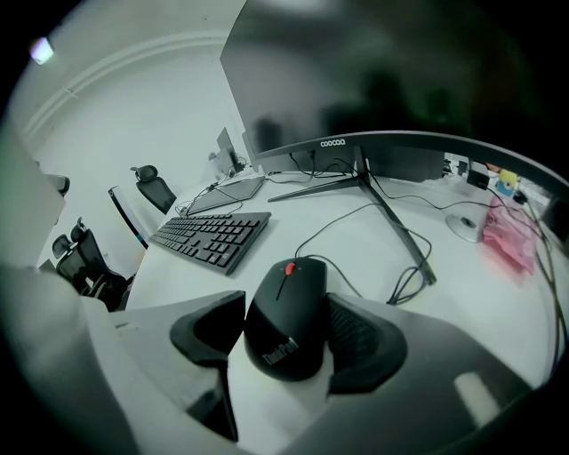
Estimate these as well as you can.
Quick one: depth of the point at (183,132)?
1359mm.
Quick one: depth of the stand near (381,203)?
172mm.
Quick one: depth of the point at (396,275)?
104mm.
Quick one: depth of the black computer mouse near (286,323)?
81mm.
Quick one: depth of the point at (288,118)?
205mm.
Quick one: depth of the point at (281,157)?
536mm.
